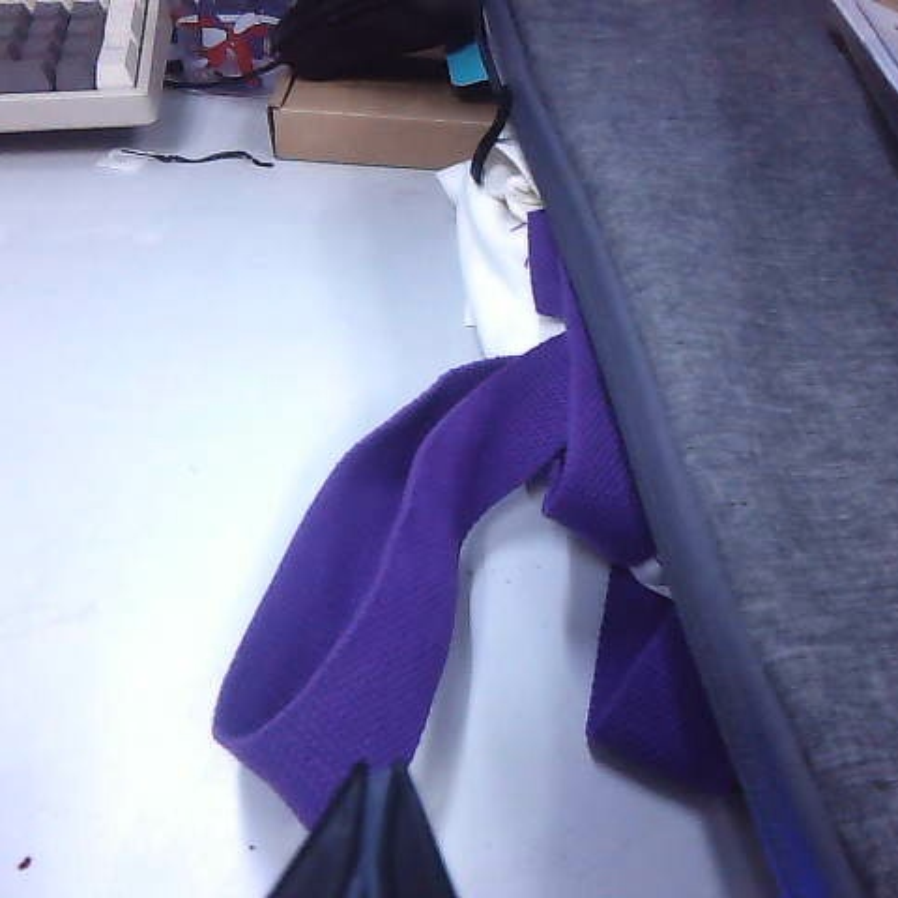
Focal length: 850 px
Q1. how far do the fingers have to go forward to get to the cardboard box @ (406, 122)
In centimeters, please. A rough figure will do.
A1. Around 41 centimeters forward.

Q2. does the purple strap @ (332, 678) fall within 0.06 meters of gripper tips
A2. no

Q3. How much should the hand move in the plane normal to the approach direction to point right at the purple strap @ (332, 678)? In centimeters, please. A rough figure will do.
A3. You'd move 2 centimeters left and 6 centimeters down.

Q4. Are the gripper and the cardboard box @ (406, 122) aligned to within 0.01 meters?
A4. no

